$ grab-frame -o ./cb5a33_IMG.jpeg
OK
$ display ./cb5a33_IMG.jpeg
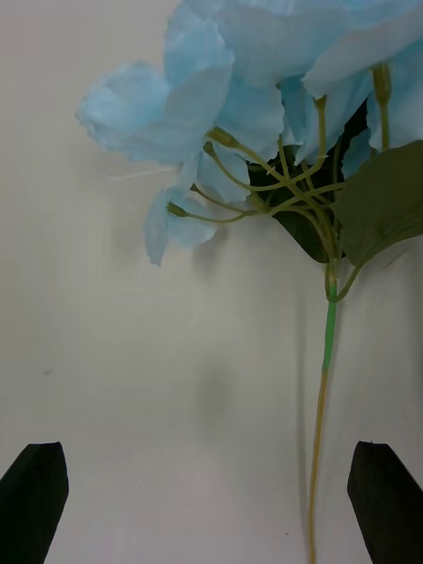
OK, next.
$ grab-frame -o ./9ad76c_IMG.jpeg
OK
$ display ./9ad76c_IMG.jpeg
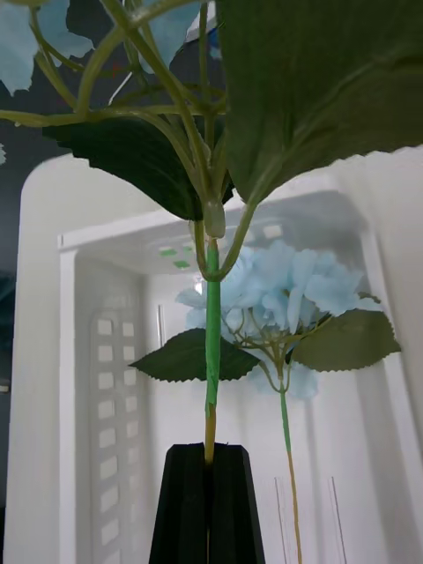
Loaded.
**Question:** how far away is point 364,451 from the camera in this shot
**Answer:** 31.3cm

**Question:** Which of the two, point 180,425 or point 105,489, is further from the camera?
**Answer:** point 180,425

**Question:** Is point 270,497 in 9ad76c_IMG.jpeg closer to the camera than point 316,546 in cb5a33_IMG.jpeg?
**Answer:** no

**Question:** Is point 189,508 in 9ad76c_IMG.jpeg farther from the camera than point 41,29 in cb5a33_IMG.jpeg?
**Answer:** no

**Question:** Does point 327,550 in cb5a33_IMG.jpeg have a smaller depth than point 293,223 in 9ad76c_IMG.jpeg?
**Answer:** yes

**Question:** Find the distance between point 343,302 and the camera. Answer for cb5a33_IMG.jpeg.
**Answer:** 16.8cm

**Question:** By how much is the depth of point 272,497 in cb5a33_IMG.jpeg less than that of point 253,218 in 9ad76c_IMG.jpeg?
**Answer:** 9.6cm

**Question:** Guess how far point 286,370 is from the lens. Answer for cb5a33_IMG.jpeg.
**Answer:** 17.8cm

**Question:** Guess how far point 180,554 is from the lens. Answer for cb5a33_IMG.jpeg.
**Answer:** 20.6cm

